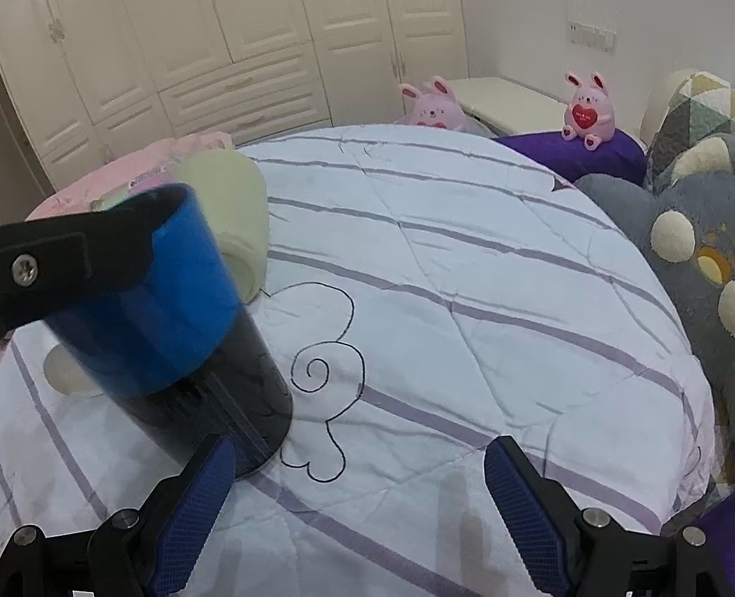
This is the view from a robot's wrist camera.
Q: the point at (433, 54) or the point at (190, 250) nearer to camera
A: It looks like the point at (190, 250) is nearer.
Q: the point at (574, 458) or the point at (308, 430) nearer to camera
A: It looks like the point at (574, 458) is nearer.
Q: the point at (412, 406) or the point at (526, 581) nearer to camera
A: It looks like the point at (526, 581) is nearer.
